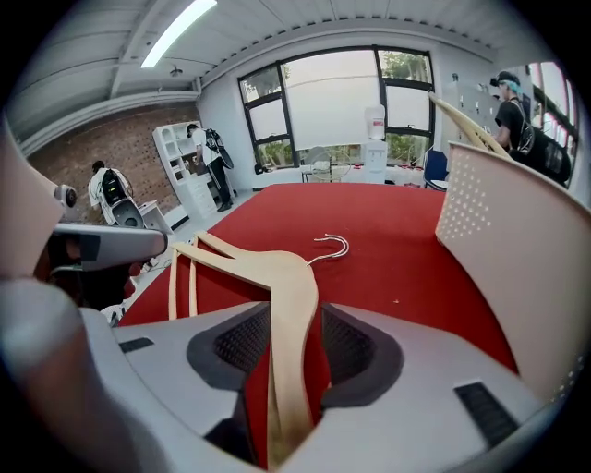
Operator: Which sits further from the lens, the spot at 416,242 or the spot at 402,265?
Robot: The more distant is the spot at 416,242.
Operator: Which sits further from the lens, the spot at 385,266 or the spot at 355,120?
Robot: The more distant is the spot at 355,120.
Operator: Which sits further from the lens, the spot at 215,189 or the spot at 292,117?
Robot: The more distant is the spot at 215,189.
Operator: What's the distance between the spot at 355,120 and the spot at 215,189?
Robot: About 3.23 metres.
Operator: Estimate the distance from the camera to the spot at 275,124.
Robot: The depth is 2.44 metres.
